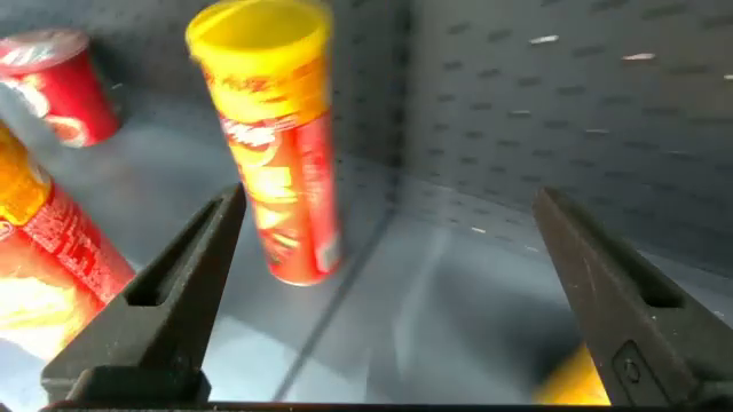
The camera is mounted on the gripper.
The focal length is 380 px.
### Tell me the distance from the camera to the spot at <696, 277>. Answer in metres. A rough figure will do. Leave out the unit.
0.25

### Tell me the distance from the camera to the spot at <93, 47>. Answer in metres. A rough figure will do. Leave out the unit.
0.42

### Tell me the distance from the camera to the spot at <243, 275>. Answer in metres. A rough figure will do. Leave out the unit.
0.33

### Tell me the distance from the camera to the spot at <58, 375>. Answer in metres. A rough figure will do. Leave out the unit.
0.06

